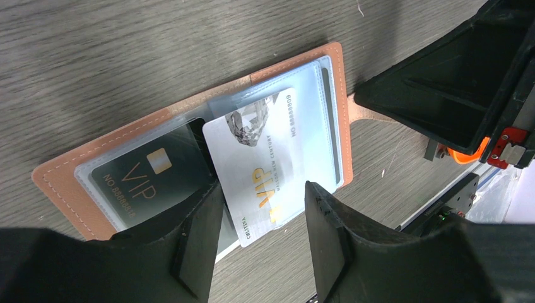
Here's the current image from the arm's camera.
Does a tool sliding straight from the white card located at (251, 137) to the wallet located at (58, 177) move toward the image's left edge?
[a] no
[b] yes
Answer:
b
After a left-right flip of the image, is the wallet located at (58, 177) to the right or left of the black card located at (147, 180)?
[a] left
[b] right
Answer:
b
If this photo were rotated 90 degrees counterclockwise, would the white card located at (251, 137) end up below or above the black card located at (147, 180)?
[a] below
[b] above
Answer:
b
